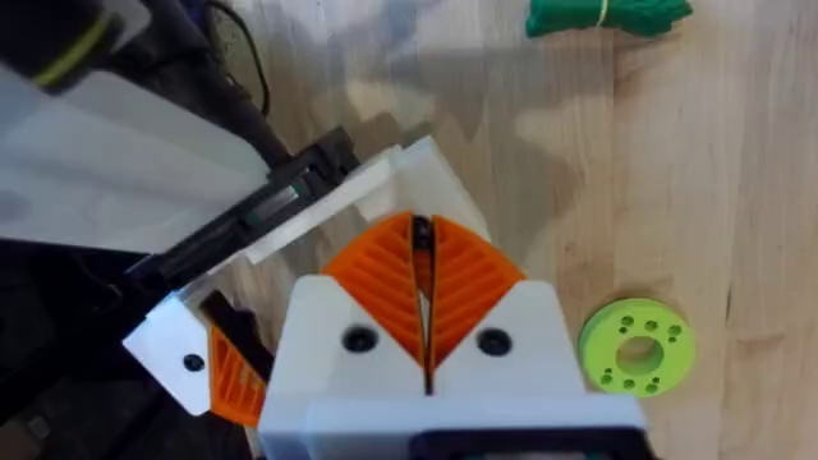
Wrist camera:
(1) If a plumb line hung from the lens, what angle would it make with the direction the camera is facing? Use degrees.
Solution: Around 19°.
